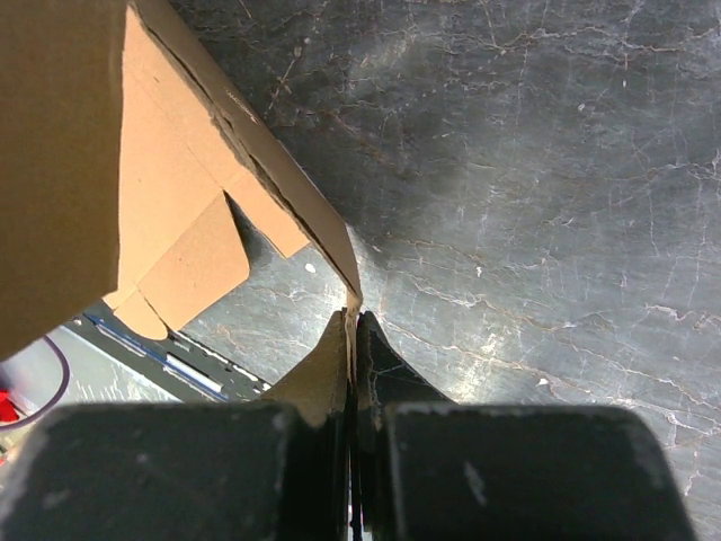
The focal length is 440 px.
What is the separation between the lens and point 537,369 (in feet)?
0.82

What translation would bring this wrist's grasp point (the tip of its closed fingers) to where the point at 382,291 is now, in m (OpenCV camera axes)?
(0.015, -0.005, 0.122)

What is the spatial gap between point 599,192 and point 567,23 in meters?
0.07

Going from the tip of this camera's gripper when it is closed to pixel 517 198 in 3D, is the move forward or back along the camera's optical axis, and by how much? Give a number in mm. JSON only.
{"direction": "forward", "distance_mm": 54}

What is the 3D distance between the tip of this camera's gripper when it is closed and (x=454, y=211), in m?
0.10

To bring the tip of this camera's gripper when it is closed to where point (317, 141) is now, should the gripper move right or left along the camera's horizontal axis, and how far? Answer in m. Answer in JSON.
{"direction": "left", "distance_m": 0.021}

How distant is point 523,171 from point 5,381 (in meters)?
0.89

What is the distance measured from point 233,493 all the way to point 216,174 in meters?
0.27

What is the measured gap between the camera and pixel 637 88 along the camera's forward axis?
0.16 m

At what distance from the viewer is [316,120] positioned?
230 mm

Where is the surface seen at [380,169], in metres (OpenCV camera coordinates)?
(0.010, -0.053, 0.228)

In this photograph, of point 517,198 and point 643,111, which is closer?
point 643,111

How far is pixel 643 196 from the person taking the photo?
0.589 ft

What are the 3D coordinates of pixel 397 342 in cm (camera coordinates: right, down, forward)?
(2.4, 4.6, 28.9)

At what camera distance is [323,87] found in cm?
21.8

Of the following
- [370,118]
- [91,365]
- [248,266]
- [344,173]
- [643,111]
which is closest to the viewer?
[643,111]

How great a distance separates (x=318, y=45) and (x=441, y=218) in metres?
0.10

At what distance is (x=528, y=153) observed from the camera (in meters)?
0.19

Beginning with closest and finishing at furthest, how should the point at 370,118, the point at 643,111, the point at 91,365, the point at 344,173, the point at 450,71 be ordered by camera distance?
1. the point at 643,111
2. the point at 450,71
3. the point at 370,118
4. the point at 344,173
5. the point at 91,365

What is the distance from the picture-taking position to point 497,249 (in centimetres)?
22.2

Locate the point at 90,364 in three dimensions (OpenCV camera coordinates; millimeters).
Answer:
(-343, 118, 555)

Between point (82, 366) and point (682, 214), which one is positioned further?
point (82, 366)

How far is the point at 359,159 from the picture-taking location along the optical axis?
0.756ft

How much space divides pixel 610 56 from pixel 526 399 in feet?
0.62

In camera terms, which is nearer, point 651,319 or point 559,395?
point 651,319

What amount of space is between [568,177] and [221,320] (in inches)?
11.34

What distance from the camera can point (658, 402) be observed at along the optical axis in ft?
0.74
